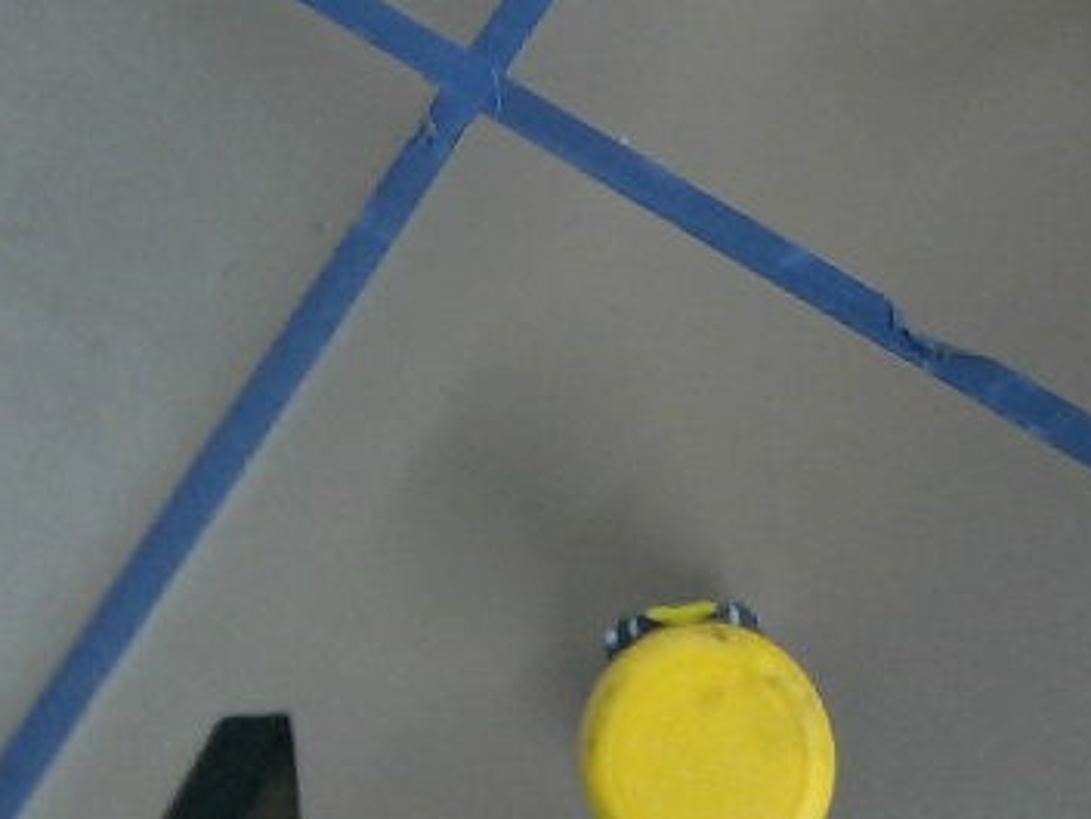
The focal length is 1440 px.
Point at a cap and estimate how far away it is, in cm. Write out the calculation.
Location: (706, 746)
Endpoints: (582, 760), (832, 760)
Size in the image = 832 − 582 = 250 px
Real size ≈ 3.7 cm
Depth = focal length × real size / size in the image = 1440 × 3.7 / 250 = 21.3 cm
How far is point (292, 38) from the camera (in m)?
0.324
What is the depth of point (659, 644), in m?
0.219
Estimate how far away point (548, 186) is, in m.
0.314
